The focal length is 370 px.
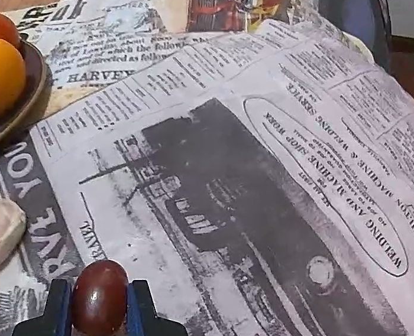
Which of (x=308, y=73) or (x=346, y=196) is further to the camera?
(x=308, y=73)

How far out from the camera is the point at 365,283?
0.498 ft

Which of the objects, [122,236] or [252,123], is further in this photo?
[252,123]

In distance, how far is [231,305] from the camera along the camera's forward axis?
144 millimetres

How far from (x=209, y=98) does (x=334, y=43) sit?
13.9 cm

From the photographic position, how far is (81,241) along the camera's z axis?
161 mm

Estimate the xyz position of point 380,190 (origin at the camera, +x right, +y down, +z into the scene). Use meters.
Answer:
(0.099, 0.009, 0.189)

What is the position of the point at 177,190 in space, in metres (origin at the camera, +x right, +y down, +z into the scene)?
(-0.015, 0.011, 0.182)

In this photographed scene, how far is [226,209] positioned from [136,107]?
87mm

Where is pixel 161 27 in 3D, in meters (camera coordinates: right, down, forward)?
(-0.034, -0.124, 0.306)

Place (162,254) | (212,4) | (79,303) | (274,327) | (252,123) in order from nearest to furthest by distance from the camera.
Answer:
1. (79,303)
2. (274,327)
3. (162,254)
4. (252,123)
5. (212,4)

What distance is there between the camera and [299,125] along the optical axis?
0.21m

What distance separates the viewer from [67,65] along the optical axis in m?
0.26

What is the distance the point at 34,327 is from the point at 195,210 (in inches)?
4.07

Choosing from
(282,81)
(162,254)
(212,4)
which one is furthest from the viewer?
(212,4)

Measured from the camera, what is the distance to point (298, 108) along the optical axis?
0.22 metres

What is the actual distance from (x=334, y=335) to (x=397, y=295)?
0.132 ft

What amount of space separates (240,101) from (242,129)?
2.3 cm

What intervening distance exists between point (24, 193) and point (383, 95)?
0.819 feet

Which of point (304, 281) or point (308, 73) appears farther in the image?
point (308, 73)

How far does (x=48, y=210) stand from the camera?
0.556 feet

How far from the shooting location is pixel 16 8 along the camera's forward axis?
0.39 meters

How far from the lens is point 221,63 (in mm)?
247
